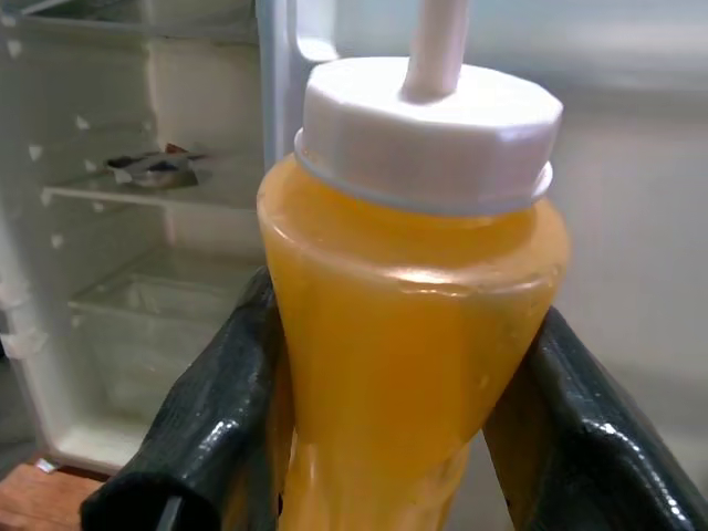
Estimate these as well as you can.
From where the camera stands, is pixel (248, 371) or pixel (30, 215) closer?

Pixel (248, 371)

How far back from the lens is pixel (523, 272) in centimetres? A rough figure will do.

6 centimetres

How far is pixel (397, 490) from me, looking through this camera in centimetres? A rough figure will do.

8 centimetres

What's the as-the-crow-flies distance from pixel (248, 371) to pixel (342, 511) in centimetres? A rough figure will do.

4 centimetres

